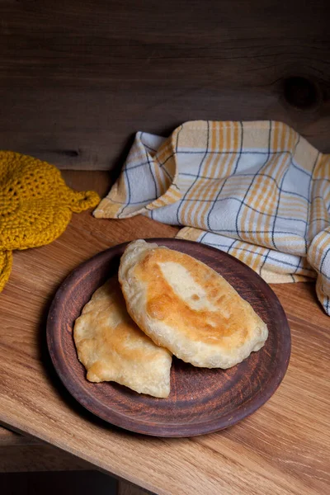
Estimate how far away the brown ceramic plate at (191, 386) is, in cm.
69.0
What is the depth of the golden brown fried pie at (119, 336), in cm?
67.0
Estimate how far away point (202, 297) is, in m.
0.680
